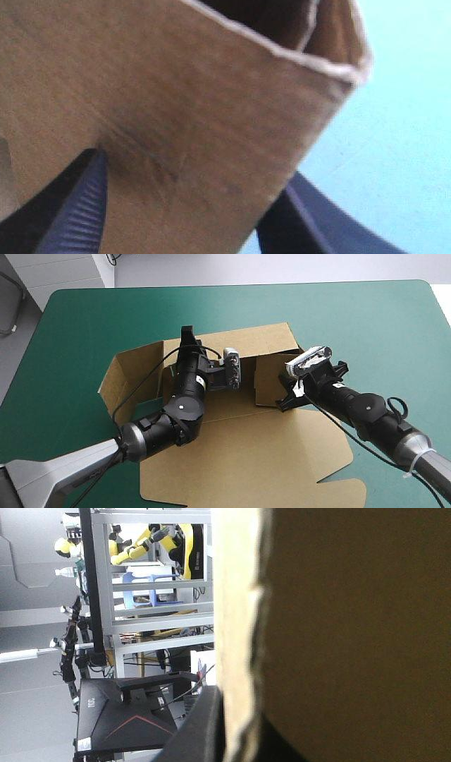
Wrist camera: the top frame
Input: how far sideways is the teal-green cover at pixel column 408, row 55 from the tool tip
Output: Right 17.6 centimetres
